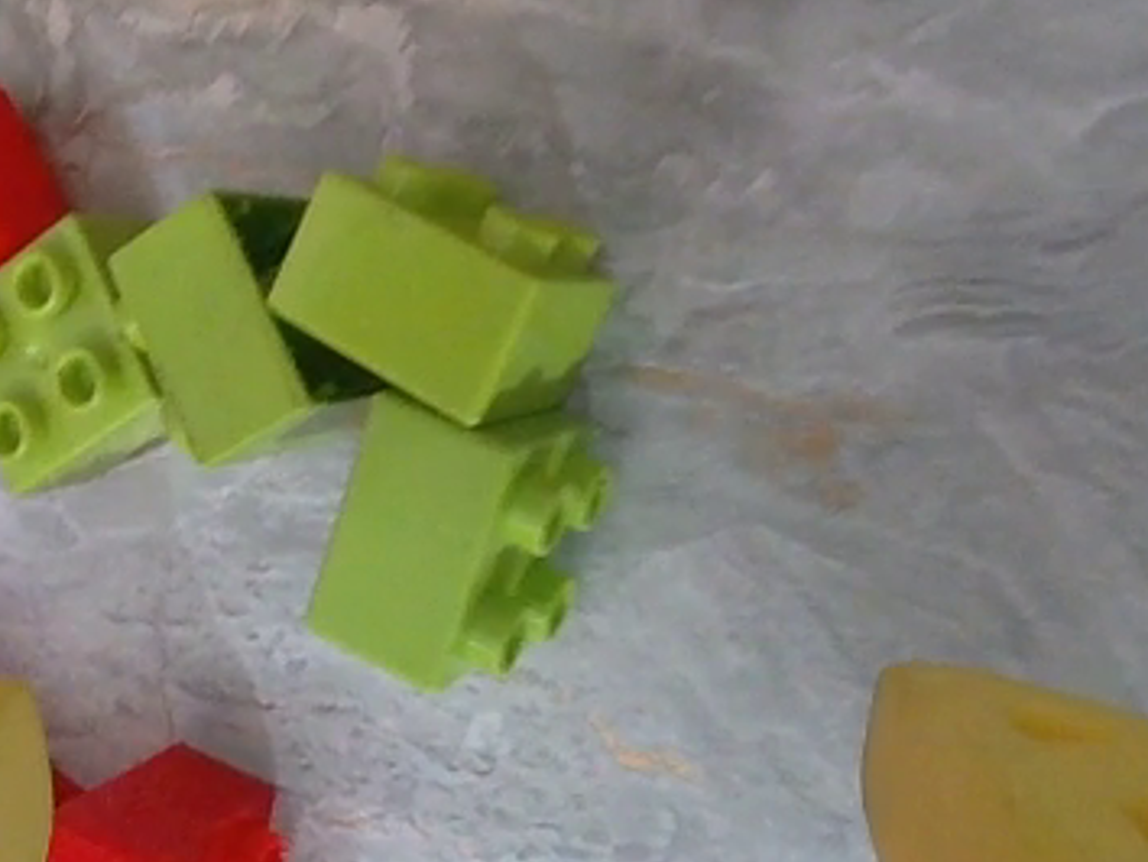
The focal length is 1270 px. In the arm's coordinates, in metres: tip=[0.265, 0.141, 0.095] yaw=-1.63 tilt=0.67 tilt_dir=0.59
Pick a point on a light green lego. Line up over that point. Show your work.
Light green lego: at (455, 542)
Going straight down, the gripper lands at: (722, 562)
Gap right in the image ≈ -0.023 m
Gap up in the image ≈ 0.006 m
Image right, in the arm's axes = (cos(yaw), sin(yaw)) = (cos(-1.63), sin(-1.63)) = (-0.059, -0.998)
Image up, in the arm's axes = (-sin(yaw), cos(yaw)) = (0.998, -0.059)
Move = gap right × image right + gap up × image up = -0.023 × (-0.059, -0.998) + 0.006 × (0.998, -0.059) = (0.007, 0.023) m
Target = tip + move = (0.265, 0.141) + (0.007, 0.023) = (0.272, 0.164) m
Length of the move = √(0.007² + 0.023²) = 0.024 m
Already lined up (within 0.02 m)? 0.024 ≥ 0.02, so no
